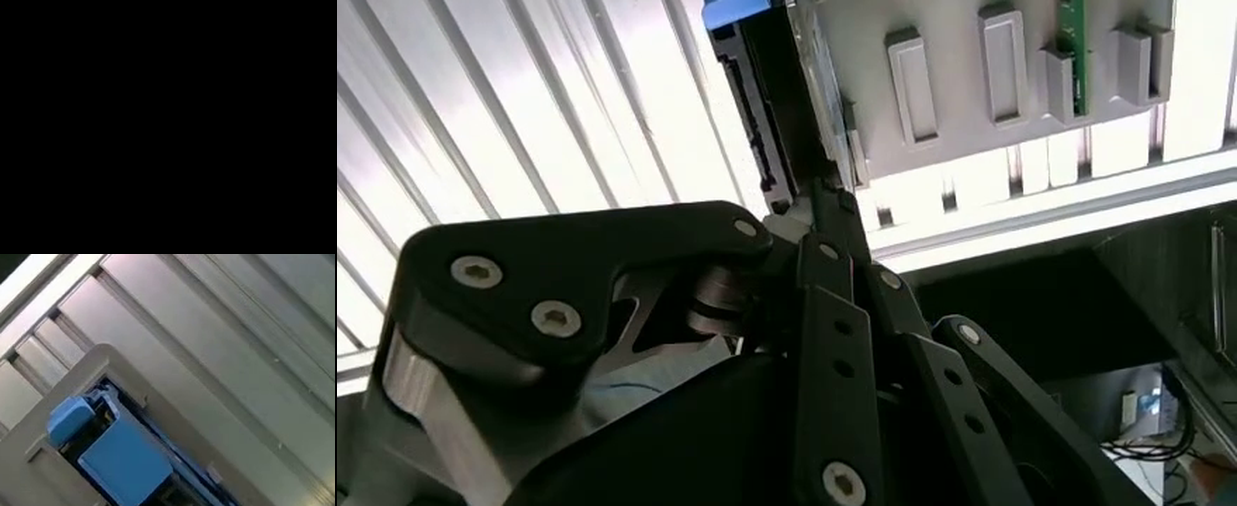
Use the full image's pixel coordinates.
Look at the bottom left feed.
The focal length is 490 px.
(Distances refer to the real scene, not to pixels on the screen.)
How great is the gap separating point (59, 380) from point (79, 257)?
0.08 m

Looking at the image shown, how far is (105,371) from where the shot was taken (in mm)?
316

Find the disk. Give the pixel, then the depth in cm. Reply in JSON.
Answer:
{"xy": [119, 461], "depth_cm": 17.0}

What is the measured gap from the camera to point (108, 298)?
32.4cm

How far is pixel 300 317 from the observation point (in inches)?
13.18

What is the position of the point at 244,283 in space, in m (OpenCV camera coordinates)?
(0.052, -0.065, 0.331)

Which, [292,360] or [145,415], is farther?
[292,360]

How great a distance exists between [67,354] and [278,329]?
14.2 cm

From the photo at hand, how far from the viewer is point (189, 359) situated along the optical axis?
0.33 metres

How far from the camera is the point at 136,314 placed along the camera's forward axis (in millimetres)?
328

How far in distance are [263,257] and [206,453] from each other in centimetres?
13.6

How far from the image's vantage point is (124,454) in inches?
6.70

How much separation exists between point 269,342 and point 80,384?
0.13 meters

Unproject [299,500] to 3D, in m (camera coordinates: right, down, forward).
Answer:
(0.087, 0.079, 0.341)

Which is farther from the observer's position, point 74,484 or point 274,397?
point 274,397

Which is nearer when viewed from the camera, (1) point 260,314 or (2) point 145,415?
(2) point 145,415

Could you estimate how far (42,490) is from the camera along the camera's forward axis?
318 millimetres

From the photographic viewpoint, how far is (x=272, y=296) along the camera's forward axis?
333 mm
